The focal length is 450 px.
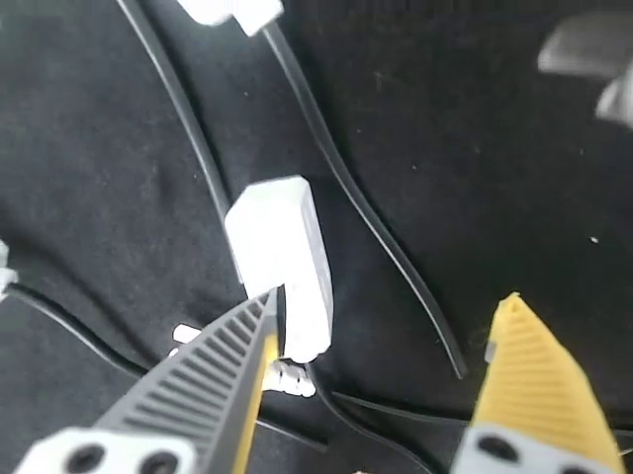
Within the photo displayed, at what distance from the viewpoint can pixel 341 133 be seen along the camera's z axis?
137 millimetres

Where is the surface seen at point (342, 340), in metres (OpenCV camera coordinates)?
(0.014, 0.040, 0.164)

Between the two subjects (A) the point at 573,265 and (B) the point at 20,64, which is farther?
(A) the point at 573,265

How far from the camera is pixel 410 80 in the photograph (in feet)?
0.43

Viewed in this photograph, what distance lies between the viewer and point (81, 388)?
0.17 metres

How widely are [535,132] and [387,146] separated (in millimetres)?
45

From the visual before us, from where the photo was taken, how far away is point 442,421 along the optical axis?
6.92 inches

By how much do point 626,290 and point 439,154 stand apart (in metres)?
0.08

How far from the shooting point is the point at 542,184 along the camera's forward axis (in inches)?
5.60

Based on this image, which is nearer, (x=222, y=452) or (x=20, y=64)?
(x=222, y=452)

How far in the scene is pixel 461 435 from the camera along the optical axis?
0.18 meters

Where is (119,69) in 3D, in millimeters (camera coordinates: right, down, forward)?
(-54, -47, 131)

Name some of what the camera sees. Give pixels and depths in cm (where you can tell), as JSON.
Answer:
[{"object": "black cable", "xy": [396, 257]}, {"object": "white block", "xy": [282, 257], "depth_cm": 12.4}]

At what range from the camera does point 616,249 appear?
15.0 centimetres

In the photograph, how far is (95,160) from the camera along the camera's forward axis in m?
0.14

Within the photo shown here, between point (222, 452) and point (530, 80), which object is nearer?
point (222, 452)

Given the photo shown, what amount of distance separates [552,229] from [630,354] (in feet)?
0.20
